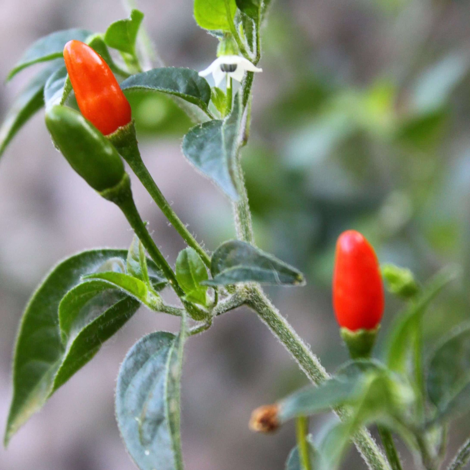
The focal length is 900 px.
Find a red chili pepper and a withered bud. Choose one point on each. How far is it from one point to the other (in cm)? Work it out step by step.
Red chili pepper: pixel (357, 284), depth ≈ 12.8 cm
Withered bud: pixel (265, 418), depth ≈ 13.6 cm
Gap across the image ≈ 2.4 cm
Depth gap = 13.6 - 12.8 = 0.8 cm
Straight-line distance = sqrt(gap across the image^2 + depth gap^2) = sqrt(2.4^2 + 0.8^2) = 2.5 cm
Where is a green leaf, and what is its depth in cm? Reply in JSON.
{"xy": [45, 336], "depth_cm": 15.6}
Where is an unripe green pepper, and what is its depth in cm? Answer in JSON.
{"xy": [85, 148], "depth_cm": 12.1}
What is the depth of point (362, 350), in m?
0.133
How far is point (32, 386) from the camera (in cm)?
15.7
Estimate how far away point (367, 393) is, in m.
0.105
